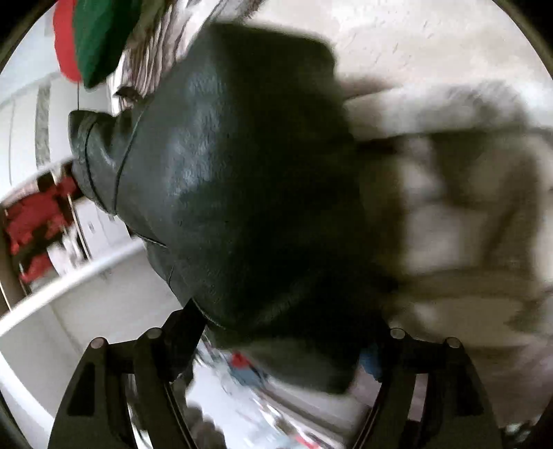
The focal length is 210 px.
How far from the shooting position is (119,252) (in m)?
1.42

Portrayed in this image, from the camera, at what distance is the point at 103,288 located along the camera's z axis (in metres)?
1.73

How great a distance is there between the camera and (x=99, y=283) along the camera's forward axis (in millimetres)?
1696
